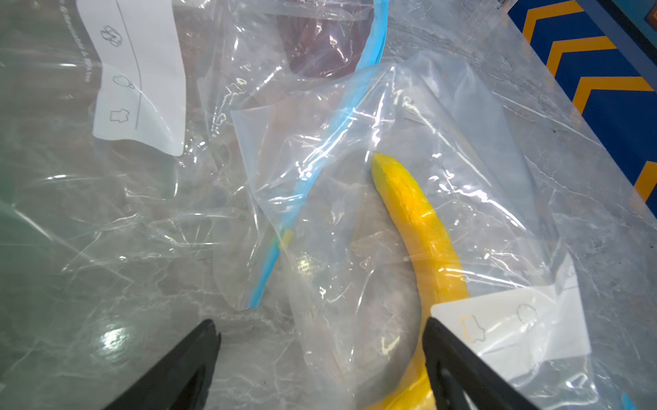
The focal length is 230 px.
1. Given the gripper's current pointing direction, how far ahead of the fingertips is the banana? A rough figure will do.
8 centimetres
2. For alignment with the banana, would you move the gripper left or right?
Right
